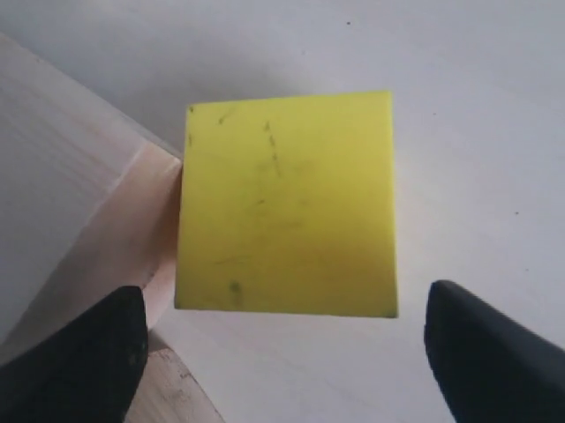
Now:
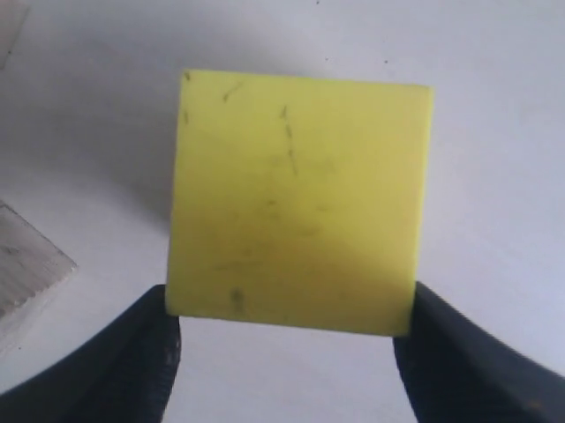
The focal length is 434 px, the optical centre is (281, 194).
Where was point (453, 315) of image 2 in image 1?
on the gripper
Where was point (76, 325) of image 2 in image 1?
out of view
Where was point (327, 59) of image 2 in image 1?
[523, 265]
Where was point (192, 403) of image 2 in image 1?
out of view
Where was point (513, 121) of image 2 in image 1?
out of view
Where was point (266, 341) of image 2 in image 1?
out of view
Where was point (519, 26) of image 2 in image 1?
out of view
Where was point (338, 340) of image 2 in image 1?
out of view
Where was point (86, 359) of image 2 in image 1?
on the gripper
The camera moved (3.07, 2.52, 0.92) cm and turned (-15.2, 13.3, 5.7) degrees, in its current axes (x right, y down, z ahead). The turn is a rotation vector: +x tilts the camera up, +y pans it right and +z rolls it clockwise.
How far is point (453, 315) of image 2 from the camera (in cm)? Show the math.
Match in image 1: it moves with the camera, so can't triangulate
Depth by eye ~ 9.9 cm
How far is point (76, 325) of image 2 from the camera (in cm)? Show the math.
Match in image 1: out of view, so can't triangulate
Depth by eye ~ 17.2 cm
